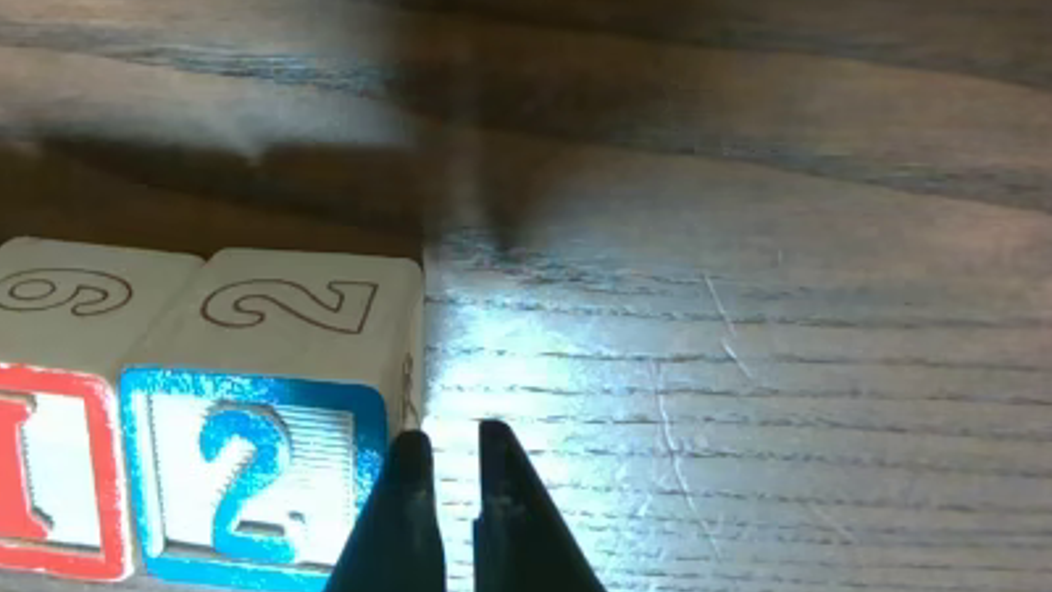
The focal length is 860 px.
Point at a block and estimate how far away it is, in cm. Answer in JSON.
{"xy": [269, 380], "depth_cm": 9.1}
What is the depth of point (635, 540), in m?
0.128
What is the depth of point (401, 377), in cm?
9.8
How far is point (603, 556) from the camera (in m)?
0.130
